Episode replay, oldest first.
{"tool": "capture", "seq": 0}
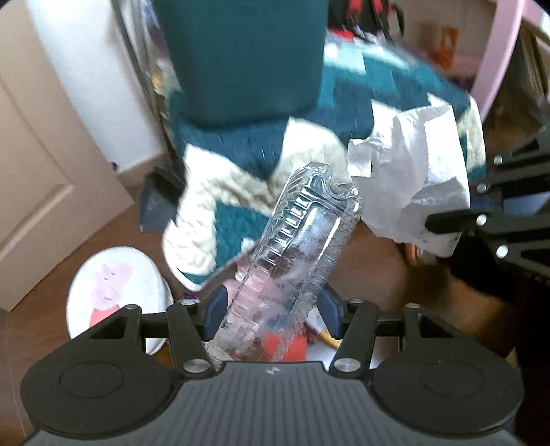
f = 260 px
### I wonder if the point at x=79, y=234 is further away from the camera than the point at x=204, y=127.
Yes

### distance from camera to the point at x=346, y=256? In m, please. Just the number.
0.608

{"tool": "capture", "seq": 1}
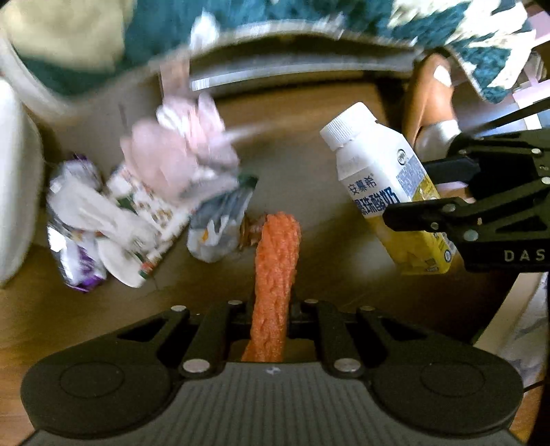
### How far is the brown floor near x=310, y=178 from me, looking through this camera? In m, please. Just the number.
0.380

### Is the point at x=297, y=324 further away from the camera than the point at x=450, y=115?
No

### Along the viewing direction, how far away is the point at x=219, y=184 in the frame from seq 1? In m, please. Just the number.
0.285

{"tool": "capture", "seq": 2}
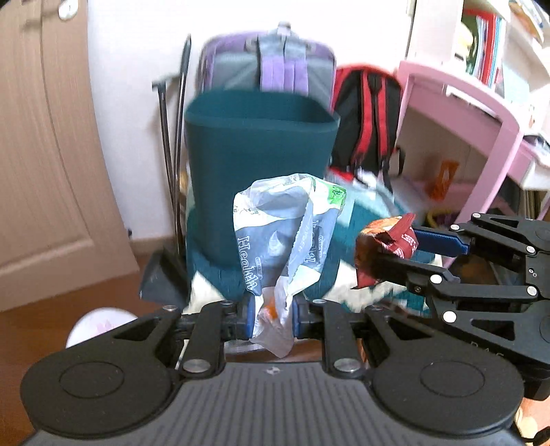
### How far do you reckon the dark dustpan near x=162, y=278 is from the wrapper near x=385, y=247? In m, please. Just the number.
0.857

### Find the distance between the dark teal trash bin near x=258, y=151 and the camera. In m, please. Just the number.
0.304

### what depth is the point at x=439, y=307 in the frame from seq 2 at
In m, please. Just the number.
0.097

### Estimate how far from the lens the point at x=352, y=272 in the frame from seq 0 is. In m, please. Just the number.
0.587

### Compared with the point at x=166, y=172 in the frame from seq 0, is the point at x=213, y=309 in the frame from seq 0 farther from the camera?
No

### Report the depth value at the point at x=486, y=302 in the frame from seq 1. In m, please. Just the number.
0.512

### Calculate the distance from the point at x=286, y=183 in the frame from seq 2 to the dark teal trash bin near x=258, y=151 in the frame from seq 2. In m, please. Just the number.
0.181

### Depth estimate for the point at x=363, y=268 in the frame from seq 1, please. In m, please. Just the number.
0.396

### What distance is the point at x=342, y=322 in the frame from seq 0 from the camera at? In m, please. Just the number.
0.092

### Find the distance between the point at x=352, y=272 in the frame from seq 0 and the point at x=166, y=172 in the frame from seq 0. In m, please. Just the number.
0.563

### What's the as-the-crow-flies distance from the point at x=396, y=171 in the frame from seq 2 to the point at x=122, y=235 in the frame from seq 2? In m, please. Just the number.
0.938

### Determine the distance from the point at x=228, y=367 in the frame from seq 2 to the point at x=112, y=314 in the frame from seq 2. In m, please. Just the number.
0.684

